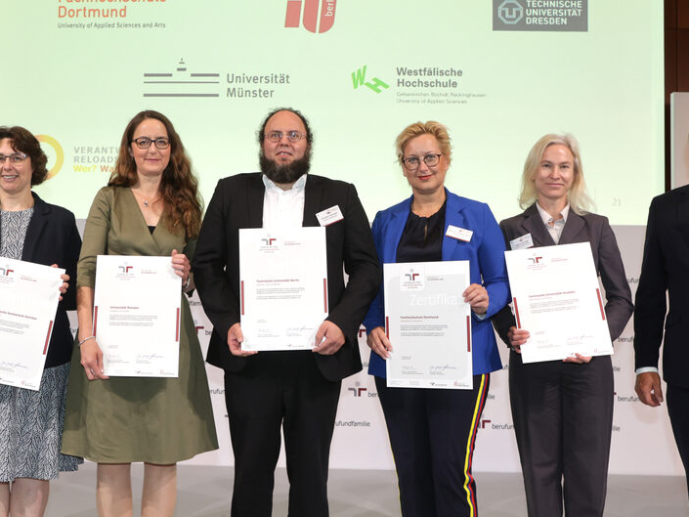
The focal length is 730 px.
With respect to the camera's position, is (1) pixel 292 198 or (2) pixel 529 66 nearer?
(1) pixel 292 198

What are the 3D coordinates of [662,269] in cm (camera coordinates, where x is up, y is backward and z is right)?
(-4, -256, 109)

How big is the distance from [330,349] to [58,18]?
370 centimetres

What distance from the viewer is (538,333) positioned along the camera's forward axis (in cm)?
251

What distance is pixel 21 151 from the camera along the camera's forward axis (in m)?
2.51

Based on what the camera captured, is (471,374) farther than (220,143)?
No

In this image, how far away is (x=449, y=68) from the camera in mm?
4938

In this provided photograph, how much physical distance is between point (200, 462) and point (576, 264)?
3.47m

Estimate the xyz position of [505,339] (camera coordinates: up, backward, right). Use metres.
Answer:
(-0.29, -2.61, 0.57)

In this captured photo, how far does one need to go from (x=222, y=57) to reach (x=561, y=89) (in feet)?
7.47

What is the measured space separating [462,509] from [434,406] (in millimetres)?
356

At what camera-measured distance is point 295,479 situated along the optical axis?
249 cm

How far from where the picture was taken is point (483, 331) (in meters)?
2.57

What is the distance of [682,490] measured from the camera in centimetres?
467

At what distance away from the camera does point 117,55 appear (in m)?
4.91

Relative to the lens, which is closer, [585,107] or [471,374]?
[471,374]

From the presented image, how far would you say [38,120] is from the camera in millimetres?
4890

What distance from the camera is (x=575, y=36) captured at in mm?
4935

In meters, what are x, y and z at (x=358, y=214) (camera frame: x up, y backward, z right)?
(0.15, -2.57, 0.05)

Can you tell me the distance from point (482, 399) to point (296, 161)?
1046 millimetres

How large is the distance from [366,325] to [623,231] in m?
3.04
